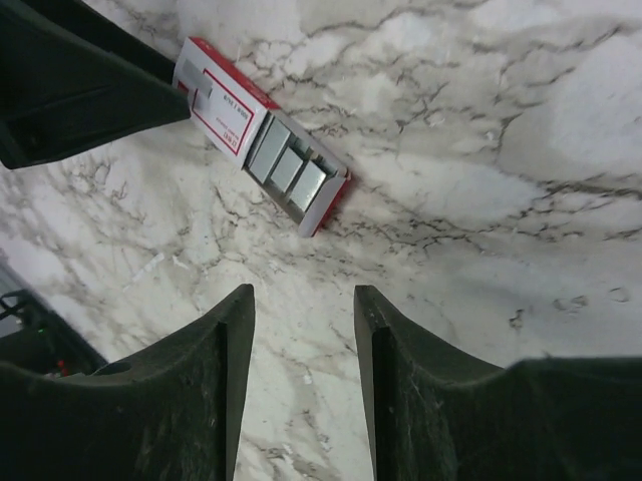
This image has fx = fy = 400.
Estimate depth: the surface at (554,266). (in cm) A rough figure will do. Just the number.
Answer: 15
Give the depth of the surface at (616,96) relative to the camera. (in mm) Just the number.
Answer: 124
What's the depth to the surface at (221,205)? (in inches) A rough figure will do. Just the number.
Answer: 10
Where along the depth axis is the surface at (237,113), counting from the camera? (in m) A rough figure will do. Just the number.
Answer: 0.20
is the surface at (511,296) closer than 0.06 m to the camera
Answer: nope
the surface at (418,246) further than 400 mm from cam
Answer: nope
